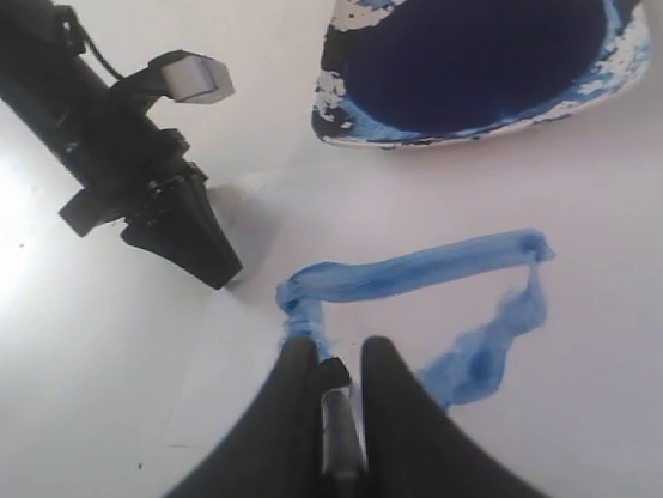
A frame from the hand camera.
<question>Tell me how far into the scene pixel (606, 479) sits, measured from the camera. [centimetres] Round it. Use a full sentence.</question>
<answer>Pixel (606, 479) is at a depth of 26 cm.</answer>
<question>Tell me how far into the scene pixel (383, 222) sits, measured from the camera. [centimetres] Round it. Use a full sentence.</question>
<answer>The z-distance from the camera to pixel (383, 222) is 38 cm.</answer>
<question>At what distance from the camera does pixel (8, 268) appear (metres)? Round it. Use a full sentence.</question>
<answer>Pixel (8, 268) lies at roughly 0.49 m from the camera.</answer>
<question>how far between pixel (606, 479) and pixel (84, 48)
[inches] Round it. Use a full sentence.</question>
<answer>The Euclidean distance from pixel (606, 479) to pixel (84, 48) measures 14 in.</answer>
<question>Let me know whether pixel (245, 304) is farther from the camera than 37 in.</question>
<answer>no</answer>
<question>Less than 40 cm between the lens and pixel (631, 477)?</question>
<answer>yes</answer>
